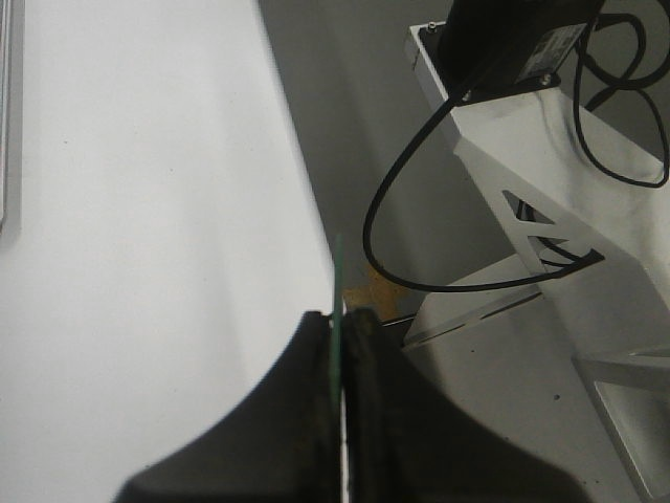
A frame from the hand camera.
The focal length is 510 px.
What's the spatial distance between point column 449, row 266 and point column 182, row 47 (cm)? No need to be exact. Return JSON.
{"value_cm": 87}
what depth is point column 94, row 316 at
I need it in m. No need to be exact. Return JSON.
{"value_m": 0.28}
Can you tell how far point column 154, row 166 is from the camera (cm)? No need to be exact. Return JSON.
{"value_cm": 33}
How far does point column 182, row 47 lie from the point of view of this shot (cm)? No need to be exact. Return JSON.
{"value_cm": 39}
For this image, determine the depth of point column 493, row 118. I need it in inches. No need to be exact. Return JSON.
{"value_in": 15}
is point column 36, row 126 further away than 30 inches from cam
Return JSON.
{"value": false}
